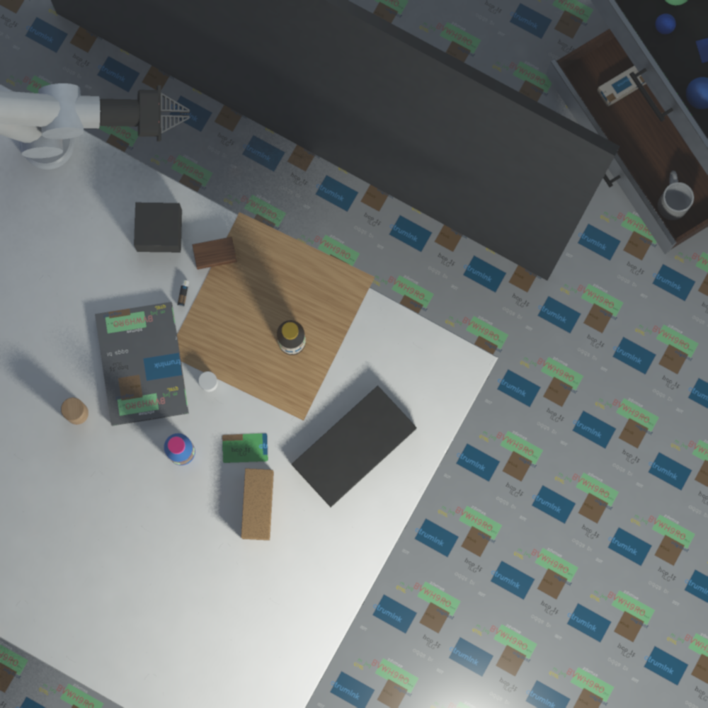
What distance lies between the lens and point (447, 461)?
4.504 meters

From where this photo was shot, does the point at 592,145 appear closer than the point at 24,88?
Yes

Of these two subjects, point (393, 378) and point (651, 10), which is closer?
point (393, 378)

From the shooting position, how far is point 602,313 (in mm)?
4559

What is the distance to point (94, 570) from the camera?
3.676 m

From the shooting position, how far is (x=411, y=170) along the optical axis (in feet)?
14.044

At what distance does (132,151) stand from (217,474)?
1.178 m

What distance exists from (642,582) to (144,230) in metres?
1.497

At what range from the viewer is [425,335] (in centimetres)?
374.8

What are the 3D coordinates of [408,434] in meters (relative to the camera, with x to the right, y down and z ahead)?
(0.103, 0.151, 3.689)

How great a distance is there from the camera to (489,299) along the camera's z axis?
456.3 centimetres

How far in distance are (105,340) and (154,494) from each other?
30.7 centimetres

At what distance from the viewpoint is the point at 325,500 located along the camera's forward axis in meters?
3.669

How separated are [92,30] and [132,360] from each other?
120.9cm

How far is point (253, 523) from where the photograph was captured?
3.642 metres

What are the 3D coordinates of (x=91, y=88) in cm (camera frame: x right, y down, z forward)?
(-62.0, -62.9, 463.6)

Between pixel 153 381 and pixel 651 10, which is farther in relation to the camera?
pixel 651 10

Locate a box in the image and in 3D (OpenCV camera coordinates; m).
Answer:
(257,504), at (-0.180, 0.280, 3.648)
